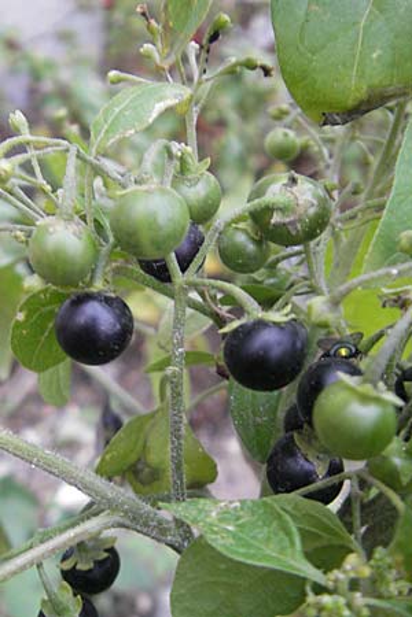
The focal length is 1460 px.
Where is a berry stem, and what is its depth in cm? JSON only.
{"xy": [228, 289], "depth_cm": 15.0}
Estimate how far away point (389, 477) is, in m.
0.146
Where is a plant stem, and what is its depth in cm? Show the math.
Position in the image: (368, 195)
Endpoints: (335, 285), (405, 102)
Apparent span = sqrt((405 - 335)^2 + (285 - 102)^2) = 196 px
Actual span: about 2.6 cm
Distance = focal length * actual span / apparent span = 1460 * 2.6 / 196 = 19.4 cm
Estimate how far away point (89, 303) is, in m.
0.151
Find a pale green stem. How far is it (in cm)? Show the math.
Position in the image: (162, 288)
Endpoints: (114, 266), (219, 320)
Apparent span = sqrt((219 - 114)^2 + (320 - 266)^2) = 118 px
Actual span: about 1.3 cm
Distance = focal length * actual span / apparent span = 1460 * 1.3 / 118 = 16.1 cm
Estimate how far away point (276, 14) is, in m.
0.160
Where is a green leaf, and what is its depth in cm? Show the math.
Position in the image: (250, 534)
Endpoints: (164, 505), (323, 576)
Apparent span = sqrt((323 - 164)^2 + (576 - 505)^2) = 174 px
Actual span: about 1.6 cm
Distance = focal length * actual span / apparent span = 1460 * 1.6 / 174 = 13.4 cm
